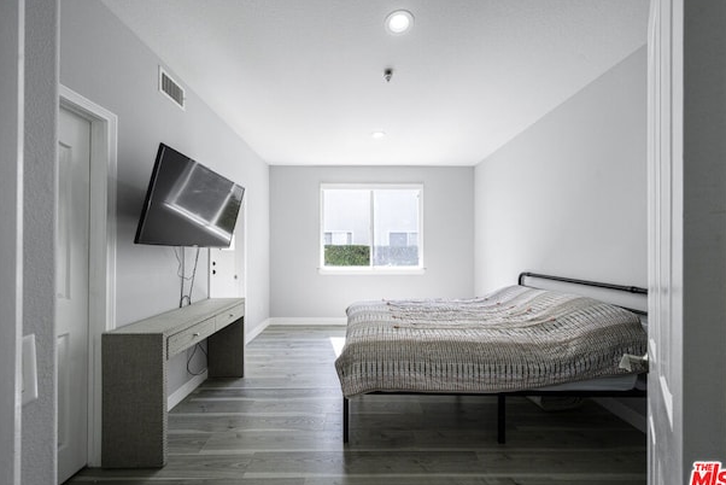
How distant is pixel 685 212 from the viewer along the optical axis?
0.54 meters

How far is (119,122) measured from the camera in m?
2.27

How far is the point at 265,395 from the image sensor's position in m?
3.13

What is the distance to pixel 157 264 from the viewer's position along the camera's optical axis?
2.69m

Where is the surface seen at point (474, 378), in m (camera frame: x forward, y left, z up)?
(2.25, -0.65, -0.80)

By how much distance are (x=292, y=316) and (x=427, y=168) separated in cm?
317

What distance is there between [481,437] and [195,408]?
2.06 meters

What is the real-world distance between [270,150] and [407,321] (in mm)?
3215

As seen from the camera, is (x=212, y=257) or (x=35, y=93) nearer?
(x=35, y=93)

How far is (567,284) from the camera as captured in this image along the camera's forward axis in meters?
3.34

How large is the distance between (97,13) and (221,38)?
2.08ft

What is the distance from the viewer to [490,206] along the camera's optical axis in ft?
17.6

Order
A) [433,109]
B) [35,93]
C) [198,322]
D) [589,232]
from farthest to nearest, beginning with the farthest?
[433,109] → [589,232] → [198,322] → [35,93]

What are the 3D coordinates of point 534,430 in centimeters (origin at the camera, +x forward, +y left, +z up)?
(253, -114, -124)

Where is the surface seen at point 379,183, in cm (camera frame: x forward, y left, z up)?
(609, -26, 93)

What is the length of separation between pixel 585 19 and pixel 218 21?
2101 millimetres

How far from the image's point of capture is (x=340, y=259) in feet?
20.1

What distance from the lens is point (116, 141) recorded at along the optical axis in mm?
2240

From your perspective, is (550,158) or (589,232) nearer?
(589,232)

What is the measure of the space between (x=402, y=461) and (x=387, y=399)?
89 cm

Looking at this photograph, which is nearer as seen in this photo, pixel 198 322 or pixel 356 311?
pixel 198 322

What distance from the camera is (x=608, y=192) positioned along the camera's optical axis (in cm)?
282

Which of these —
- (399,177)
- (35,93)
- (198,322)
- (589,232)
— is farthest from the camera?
(399,177)
